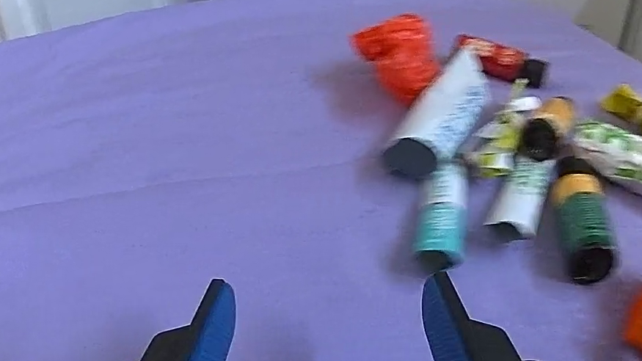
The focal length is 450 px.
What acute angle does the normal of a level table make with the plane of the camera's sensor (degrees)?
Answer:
41°.
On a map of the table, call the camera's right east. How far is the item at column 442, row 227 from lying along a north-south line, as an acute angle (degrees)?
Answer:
19°.
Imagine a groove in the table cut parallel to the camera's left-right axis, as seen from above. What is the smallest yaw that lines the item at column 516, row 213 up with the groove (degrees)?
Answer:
57°.
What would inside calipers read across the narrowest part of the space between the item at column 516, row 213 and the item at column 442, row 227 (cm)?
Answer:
0.9 cm.
